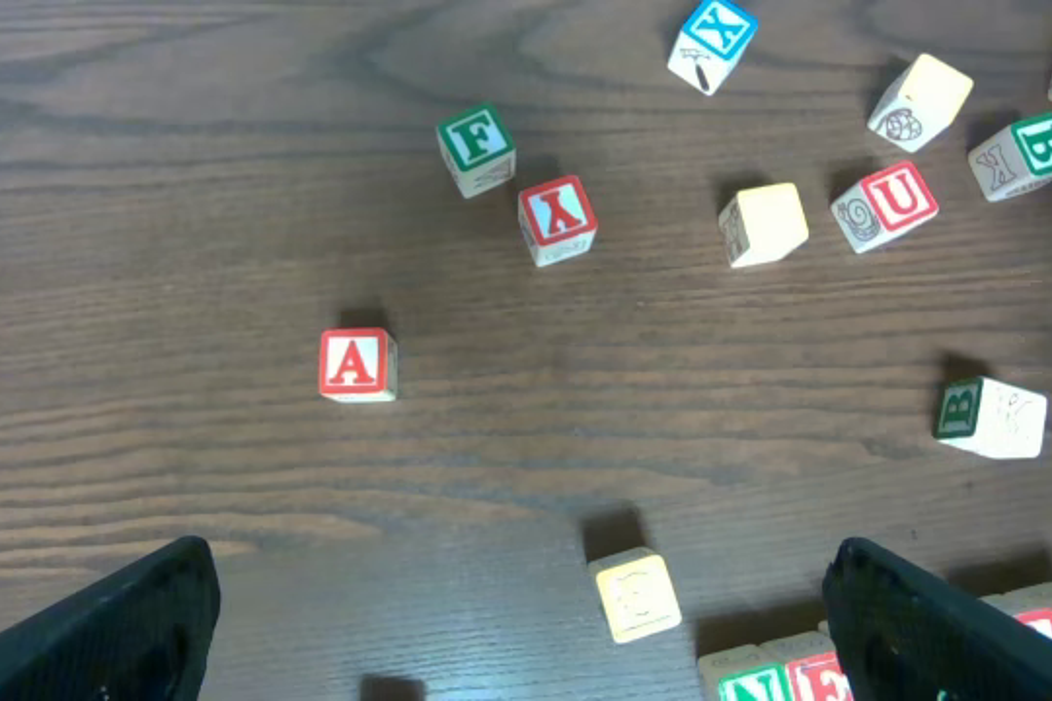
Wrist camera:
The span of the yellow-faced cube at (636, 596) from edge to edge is 32 millimetres.
